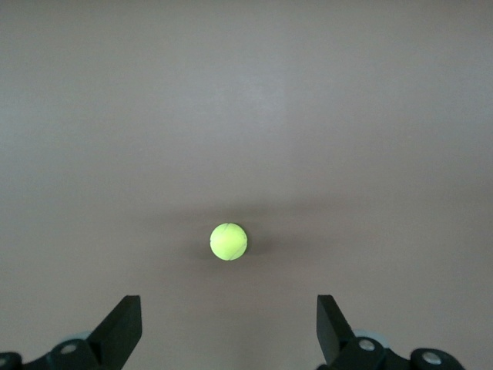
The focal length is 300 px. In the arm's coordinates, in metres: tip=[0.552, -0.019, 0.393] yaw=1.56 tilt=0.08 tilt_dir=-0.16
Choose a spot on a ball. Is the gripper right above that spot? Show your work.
Ball: at (229, 241)
Where the gripper would land: (245, 187)
Error right in the image ≈ -0.029 m
Error up in the image ≈ -0.085 m
Image right, in the arm's axes = (cos(yaw), sin(yaw)) = (cos(1.56), sin(1.56)) = (0.011, 1.000)
Image up, in the arm's axes = (-sin(yaw), cos(yaw)) = (-1.000, 0.011)
Move = error right × image right + error up × image up = -0.029 × (0.011, 1.000) + (-0.085) × (-1.000, 0.011) = (0.085, -0.030) m
Target = tip + move = (0.552, -0.019) + (0.085, -0.030) = (0.637, -0.049) m
Distance to move = √(0.085² + (-0.030)²) = 0.090 m
Lined up (within 0.02 m)? 0.090 ≥ 0.02, so no
